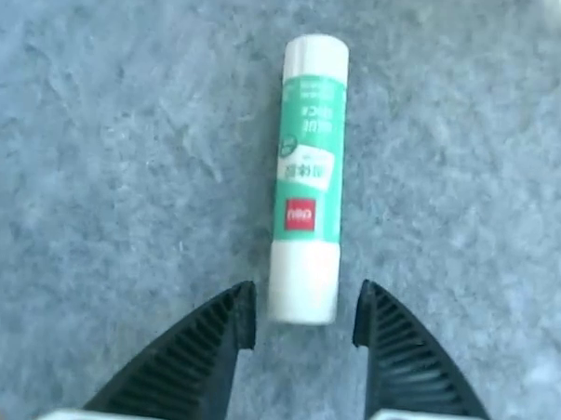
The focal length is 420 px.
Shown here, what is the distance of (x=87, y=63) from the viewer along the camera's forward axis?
0.480ft

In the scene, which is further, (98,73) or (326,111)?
(98,73)

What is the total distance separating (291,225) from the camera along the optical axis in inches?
4.48

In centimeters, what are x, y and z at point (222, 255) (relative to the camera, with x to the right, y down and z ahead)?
(-1.8, 1.4, 13.3)

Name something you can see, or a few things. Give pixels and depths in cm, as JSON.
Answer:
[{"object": "glue stick", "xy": [309, 177], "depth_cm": 11.4}]

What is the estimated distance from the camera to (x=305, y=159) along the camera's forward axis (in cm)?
11.5

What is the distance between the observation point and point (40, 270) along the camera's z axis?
5.39 inches

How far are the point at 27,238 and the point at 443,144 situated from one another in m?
0.14

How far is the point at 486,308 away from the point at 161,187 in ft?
0.35

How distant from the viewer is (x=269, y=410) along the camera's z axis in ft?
0.41

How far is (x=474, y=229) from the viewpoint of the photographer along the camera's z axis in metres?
0.13

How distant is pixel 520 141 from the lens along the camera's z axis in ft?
0.43

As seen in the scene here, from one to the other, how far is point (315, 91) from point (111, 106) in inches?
2.82

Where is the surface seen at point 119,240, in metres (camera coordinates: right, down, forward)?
(-0.052, 0.010, 0.136)

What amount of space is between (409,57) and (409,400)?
0.346 ft

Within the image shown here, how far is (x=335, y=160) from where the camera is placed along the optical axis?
11.8 centimetres

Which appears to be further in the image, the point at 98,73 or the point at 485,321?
the point at 98,73
